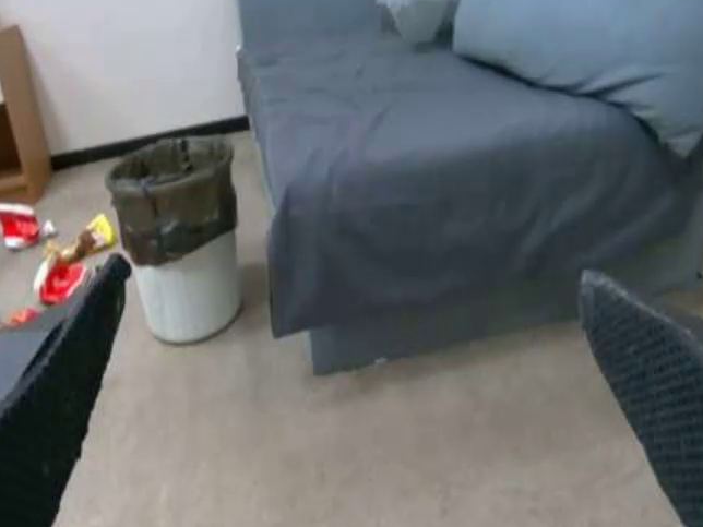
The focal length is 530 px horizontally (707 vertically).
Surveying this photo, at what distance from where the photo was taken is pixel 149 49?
2044 mm

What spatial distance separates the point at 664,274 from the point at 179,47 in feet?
5.770

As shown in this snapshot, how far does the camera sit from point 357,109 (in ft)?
3.361

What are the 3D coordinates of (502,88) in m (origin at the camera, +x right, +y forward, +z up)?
(0.291, 1.067, 0.252)

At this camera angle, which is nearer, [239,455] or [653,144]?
[239,455]

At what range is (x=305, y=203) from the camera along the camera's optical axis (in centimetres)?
79.1

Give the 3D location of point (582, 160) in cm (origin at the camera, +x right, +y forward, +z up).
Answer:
(36.4, 87.4, 12.1)

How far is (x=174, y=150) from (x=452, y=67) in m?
0.638

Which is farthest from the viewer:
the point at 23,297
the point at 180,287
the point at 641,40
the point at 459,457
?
the point at 23,297

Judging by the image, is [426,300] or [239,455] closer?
[239,455]

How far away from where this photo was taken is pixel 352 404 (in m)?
0.868

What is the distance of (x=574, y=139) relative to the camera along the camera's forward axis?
87.1 centimetres

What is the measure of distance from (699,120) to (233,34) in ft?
5.535

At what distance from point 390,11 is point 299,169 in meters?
0.921

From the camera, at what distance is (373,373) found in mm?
930

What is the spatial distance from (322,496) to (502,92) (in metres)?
0.672

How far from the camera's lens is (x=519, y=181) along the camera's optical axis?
0.858 m

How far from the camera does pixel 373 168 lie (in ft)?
2.678

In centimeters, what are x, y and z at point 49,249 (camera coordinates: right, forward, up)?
(-79.6, 135.4, 2.8)

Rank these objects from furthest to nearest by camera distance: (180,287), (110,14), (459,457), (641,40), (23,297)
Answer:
(110,14)
(23,297)
(180,287)
(641,40)
(459,457)

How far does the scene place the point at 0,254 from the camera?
4.876 feet

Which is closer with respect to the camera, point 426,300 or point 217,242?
point 426,300

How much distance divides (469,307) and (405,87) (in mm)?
391
